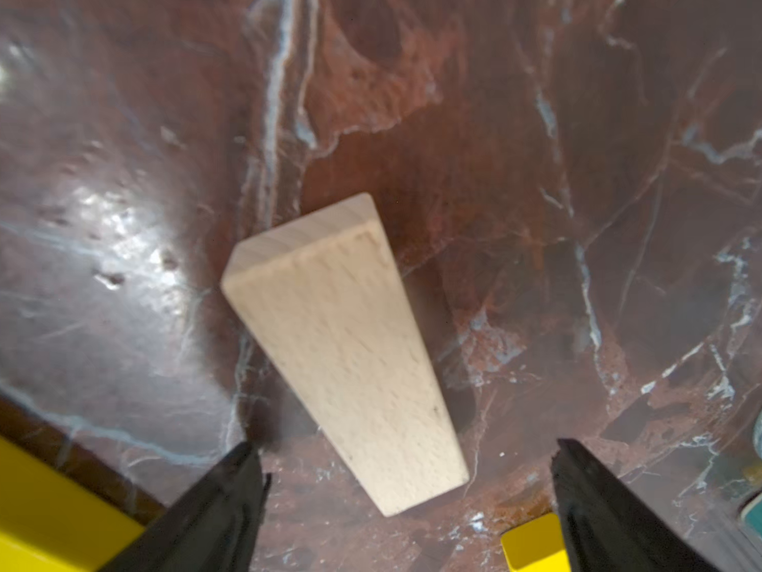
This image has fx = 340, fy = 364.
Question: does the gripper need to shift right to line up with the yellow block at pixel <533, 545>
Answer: yes

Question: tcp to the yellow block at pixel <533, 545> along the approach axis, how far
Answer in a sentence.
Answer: Counting only the direction the gripper points, the yellow block at pixel <533, 545> is ahead of the jaw tips by 2.4 centimetres.

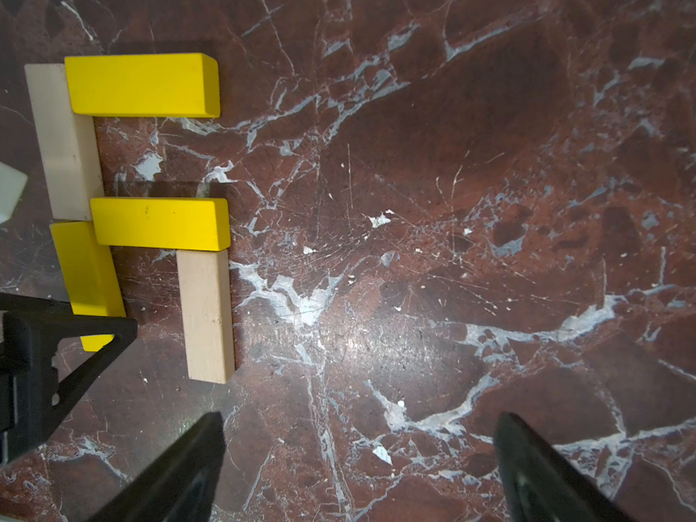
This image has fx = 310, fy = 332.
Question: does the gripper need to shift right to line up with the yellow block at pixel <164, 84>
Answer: no

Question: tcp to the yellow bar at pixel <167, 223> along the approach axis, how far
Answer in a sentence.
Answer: Counting only the direction the gripper points, the yellow bar at pixel <167, 223> is ahead of the jaw tips by 11.9 centimetres.

